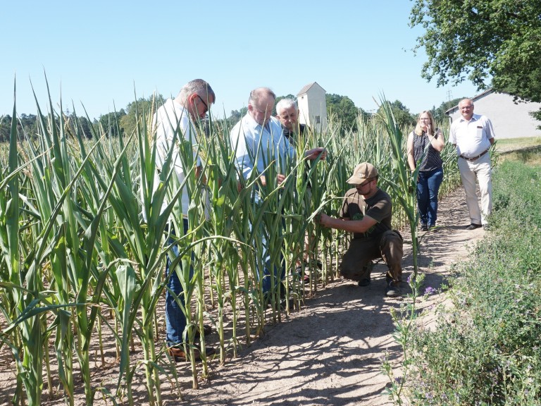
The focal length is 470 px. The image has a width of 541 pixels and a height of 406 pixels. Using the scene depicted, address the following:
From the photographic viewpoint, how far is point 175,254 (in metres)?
2.13

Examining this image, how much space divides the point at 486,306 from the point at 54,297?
2.00 m

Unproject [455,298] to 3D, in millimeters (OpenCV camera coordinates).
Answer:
(1140, 588, 2867)

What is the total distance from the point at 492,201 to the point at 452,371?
474 centimetres

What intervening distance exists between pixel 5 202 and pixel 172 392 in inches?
46.4

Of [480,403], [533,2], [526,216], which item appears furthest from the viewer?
[533,2]

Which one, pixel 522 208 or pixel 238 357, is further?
pixel 522 208

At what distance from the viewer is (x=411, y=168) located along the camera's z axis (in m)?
5.67

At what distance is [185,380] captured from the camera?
2348 mm

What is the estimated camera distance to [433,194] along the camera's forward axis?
19.4 feet

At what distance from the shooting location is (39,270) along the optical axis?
1.63 metres

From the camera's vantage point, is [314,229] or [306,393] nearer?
[306,393]

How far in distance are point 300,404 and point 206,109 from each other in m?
1.64

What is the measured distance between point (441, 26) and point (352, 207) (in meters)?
17.8

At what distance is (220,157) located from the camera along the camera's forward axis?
8.27 ft

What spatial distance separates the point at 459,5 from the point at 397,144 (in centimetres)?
1723

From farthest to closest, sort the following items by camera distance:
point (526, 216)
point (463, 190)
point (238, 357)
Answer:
point (463, 190)
point (526, 216)
point (238, 357)

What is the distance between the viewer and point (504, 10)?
16.5 metres

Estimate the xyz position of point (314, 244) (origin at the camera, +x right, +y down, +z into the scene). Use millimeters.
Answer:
(342, 326, 3615)

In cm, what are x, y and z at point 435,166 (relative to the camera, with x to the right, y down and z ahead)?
(209, -46, 588)

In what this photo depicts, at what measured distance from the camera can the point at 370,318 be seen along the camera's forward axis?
308 centimetres

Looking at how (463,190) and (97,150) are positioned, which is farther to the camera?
(463,190)

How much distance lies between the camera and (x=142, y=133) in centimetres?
179
